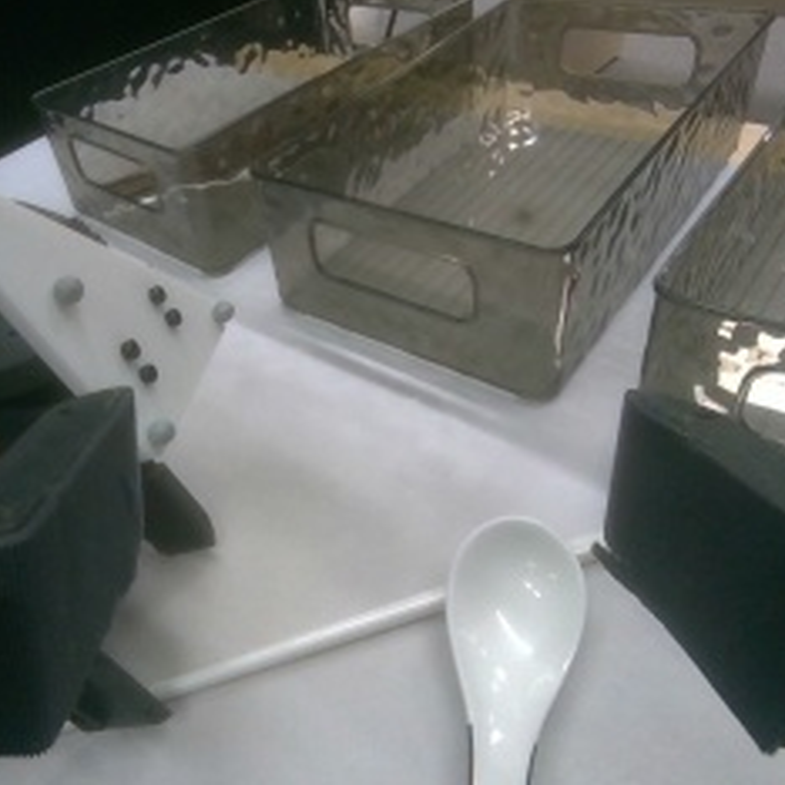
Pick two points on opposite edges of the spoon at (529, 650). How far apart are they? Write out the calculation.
Real span ≈ 3.5 cm
Opposite edges: (454, 650), (571, 650)
Apparent span = 571 − 454 = 117 px
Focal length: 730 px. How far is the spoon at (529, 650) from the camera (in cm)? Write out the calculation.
Depth = focal length × real span / apparent span = 730 × 3.5 / 117 = 21.8 cm
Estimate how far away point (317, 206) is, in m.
0.314
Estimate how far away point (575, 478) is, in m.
0.277
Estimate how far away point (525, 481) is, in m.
0.279
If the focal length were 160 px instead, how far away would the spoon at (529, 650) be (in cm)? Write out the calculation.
Depth = focal length × real span / apparent span = 160 × 3.5 / 117 = 4.8 cm
